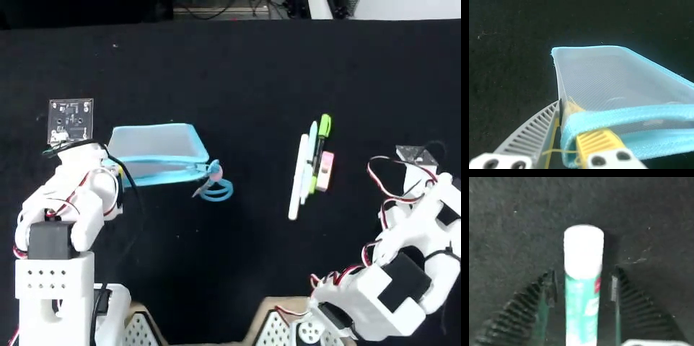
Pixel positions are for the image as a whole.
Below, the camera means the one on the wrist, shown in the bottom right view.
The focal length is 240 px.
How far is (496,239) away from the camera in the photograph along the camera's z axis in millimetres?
135

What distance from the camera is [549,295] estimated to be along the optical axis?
11.9 centimetres

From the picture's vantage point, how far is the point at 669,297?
0.504ft

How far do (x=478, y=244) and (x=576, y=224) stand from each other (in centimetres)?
6.0

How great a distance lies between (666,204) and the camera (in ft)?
0.393

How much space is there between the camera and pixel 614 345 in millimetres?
183

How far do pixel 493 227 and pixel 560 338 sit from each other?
3.89 inches

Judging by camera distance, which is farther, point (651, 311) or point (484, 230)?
point (484, 230)

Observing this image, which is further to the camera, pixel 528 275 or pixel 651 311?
pixel 528 275

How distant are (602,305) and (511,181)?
96mm

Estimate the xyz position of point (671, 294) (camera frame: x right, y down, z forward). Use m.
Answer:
(0.057, 0.020, 0.152)

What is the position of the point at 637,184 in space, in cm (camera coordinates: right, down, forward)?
(2.7, -3.8, 11.5)

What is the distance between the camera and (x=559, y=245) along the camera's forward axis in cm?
13.6

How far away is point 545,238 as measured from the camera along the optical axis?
0.134 metres

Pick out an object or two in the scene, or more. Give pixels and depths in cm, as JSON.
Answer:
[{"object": "white tube", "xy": [583, 295], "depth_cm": 12.4}]

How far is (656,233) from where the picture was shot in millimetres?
129

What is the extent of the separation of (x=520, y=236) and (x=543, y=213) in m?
0.020
